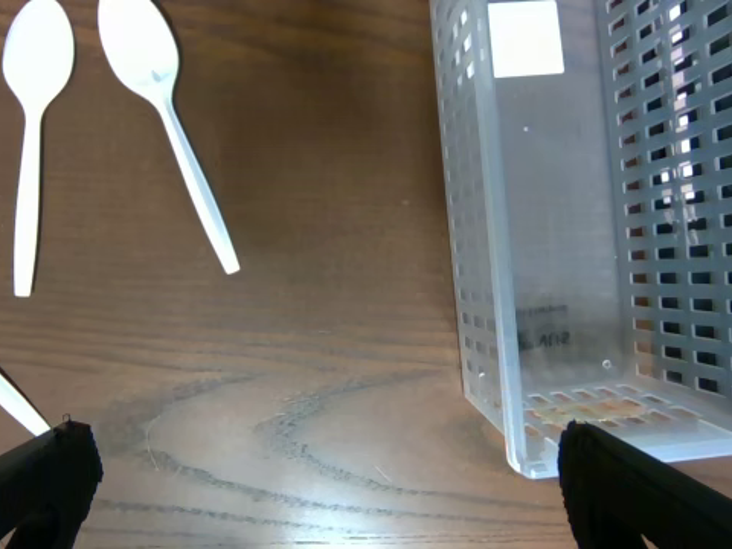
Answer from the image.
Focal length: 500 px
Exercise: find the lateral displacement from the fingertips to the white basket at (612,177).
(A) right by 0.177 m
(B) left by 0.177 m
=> (A)
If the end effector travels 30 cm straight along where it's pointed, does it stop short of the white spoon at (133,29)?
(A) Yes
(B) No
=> (B)
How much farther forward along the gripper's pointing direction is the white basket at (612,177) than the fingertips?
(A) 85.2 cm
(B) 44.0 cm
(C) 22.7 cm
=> (C)
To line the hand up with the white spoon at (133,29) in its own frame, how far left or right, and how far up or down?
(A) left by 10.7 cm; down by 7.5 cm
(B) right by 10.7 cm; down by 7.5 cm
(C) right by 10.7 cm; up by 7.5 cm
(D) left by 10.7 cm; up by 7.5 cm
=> (D)
